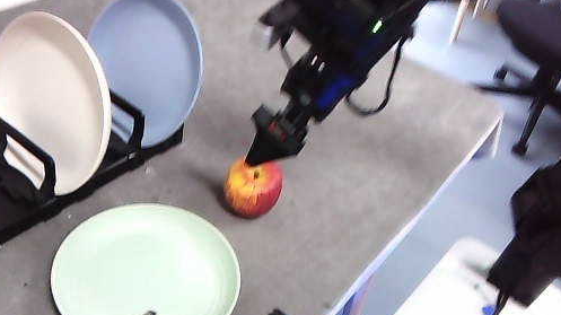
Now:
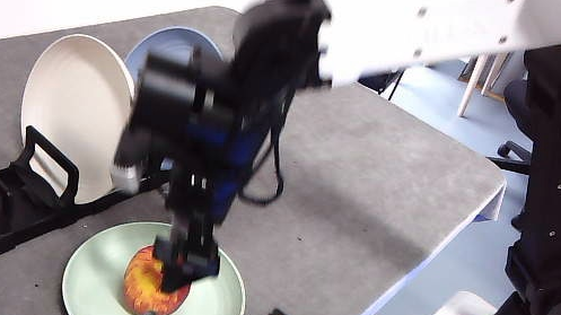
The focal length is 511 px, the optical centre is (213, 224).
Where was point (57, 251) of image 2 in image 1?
[42, 246]
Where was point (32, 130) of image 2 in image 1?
[0, 122]
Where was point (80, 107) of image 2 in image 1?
[48, 92]
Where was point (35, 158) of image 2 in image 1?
[9, 150]
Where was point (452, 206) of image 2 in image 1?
[447, 148]
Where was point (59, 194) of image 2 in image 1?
[38, 186]
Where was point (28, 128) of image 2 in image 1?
out of view
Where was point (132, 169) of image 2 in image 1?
moved
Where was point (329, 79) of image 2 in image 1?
moved
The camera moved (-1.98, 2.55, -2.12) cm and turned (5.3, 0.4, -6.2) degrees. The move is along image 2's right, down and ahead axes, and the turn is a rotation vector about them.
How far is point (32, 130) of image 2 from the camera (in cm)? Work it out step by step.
Match in image 1: (0, 122)
Lens distortion: small
Without the rotation = (0, 122) rotated by (-5.3, -0.4, 6.2) degrees = (9, 148)
Parallax in x = 9 - 32 = -23 px
Pixels from centre = 9 - 213 = -204 px
Depth = (focal length * move right - pixels from centre * move ahead) / parallax = (511 * (-1.98) - (-204) * (-2.12)) / (-23) = (-1011.78 - 432.48) / (-23) = -1444.26 / (-23) = 62.8 cm
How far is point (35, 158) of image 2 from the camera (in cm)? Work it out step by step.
Match in image 1: (9, 150)
Lens distortion: small
Without the rotation = (9, 150) rotated by (-5.3, -0.4, 6.2) degrees = (14, 176)
Parallax in x = 14 - 35 = -21 px
Pixels from centre = 14 - 213 = -199 px
Depth = (focal length * move right - pixels from centre * move ahead) / parallax = (511 * (-1.98) - (-199) * (-2.12)) / (-21) = (-1011.78 - 421.88) / (-21) = -1433.66 / (-21) = 68.3 cm
